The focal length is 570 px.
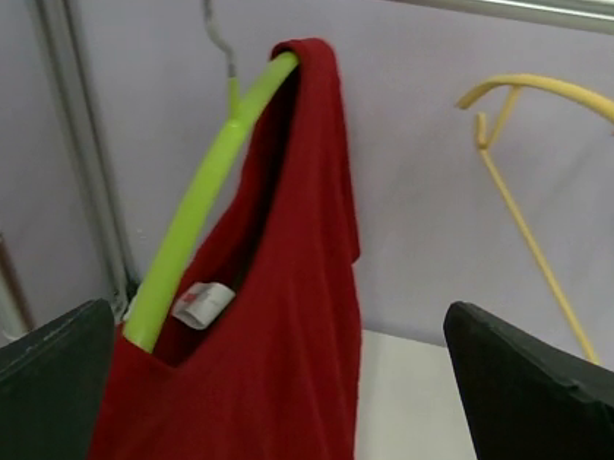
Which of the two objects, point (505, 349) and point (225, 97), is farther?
point (225, 97)

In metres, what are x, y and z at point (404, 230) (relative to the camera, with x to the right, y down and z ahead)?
(0.102, 0.000, 0.602)

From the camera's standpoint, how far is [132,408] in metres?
0.200

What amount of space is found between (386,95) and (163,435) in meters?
0.359

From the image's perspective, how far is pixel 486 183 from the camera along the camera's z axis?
539 mm

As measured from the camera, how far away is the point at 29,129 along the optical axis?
0.508m

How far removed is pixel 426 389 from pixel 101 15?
1.749ft

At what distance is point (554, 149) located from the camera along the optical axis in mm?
498

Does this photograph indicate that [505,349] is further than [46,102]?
No

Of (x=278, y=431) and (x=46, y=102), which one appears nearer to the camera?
(x=278, y=431)

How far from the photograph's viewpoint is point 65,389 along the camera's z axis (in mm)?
112

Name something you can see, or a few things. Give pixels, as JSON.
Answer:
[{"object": "green hanger", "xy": [203, 186]}]

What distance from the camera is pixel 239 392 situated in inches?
11.40

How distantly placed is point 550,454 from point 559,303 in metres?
0.587

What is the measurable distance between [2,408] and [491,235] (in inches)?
21.65

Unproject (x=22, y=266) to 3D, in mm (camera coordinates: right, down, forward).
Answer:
(-277, 36, 544)

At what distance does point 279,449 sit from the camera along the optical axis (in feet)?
1.219

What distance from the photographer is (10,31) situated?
0.455 meters
